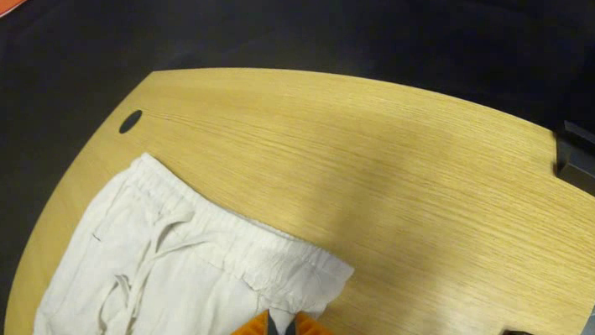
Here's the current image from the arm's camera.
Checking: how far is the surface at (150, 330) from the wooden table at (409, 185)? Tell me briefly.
That's roughly 22.7 cm.
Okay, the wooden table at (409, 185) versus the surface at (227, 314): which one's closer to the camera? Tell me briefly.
The nearer one is the surface at (227, 314).
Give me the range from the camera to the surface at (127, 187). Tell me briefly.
Estimated at 26.6 cm.
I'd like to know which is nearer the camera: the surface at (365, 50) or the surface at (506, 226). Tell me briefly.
The nearer one is the surface at (506, 226).
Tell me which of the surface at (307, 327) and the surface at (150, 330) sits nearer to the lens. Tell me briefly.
The surface at (307, 327) is closest.
